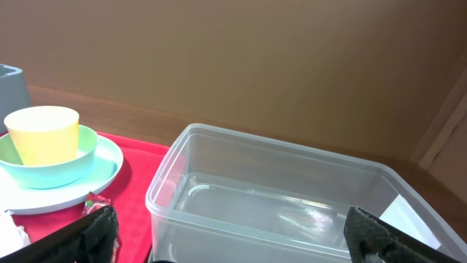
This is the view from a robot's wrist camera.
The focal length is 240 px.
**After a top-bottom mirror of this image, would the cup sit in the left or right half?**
left

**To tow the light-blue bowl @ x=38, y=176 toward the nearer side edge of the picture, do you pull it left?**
yes

